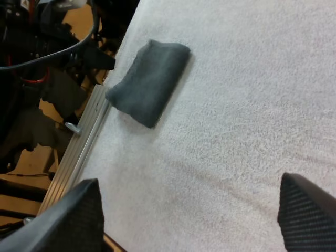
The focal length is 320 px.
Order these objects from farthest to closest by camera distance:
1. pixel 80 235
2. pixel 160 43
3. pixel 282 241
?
pixel 160 43 → pixel 282 241 → pixel 80 235

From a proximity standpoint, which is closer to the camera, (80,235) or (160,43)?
(80,235)

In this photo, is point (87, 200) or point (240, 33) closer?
point (87, 200)

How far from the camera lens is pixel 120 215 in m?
0.533

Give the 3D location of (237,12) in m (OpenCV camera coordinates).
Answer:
(0.103, -0.187, 0.510)

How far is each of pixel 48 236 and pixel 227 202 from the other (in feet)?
1.116

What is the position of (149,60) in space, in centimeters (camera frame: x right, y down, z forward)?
(-4.0, -12.7, 57.6)

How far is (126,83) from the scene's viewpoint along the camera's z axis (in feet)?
1.974

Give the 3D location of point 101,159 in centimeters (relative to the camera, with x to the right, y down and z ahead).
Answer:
(-14.0, 5.7, 64.0)

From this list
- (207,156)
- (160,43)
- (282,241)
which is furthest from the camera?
(160,43)

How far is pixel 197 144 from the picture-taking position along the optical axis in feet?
1.531

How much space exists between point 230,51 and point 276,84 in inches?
4.46

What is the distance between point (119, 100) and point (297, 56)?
1.078 ft

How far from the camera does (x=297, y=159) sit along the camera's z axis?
1.157 ft

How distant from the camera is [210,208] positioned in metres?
0.410

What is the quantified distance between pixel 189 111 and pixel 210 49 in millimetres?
109

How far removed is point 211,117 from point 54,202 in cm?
42.7

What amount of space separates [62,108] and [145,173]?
5.613 feet

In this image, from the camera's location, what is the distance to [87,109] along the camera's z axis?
2.469 ft

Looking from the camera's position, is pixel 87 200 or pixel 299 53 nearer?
pixel 87 200

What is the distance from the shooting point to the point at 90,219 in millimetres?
101

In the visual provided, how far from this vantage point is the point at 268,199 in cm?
36.0

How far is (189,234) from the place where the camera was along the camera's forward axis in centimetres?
41.9
